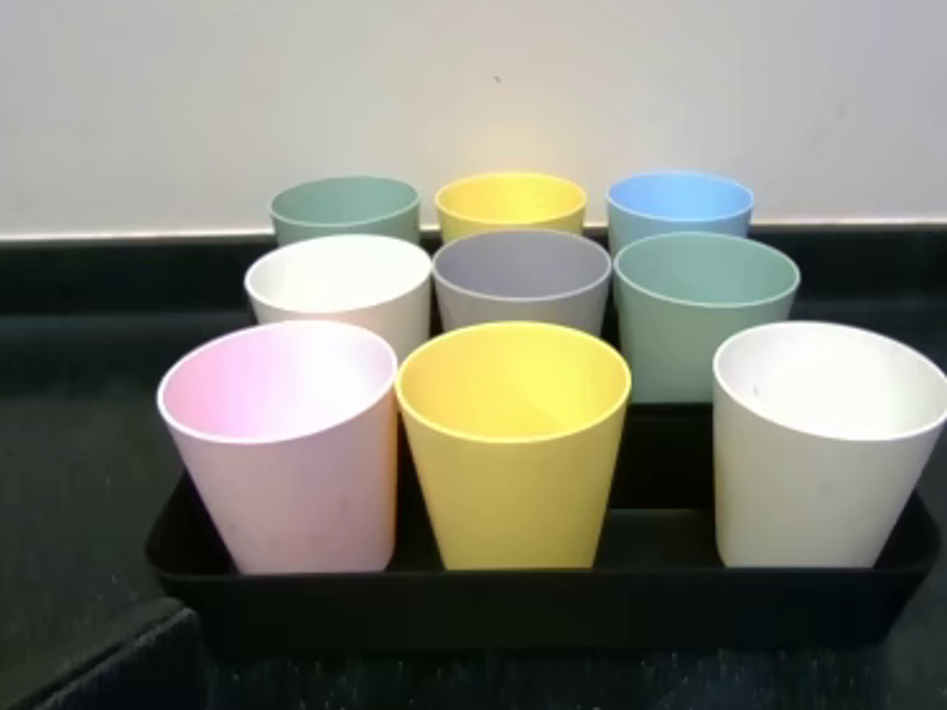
1. How must the pink cup at pixel x=278, y=395 translate in the camera frame (left/right, up/down, forward/back) to arrive where the black tray at pixel x=658, y=599 is?
130mm to the right, then 66mm down, then 25mm back
2. is the pink cup at pixel x=278, y=395 too wide for a gripper opening of 110mm?
no
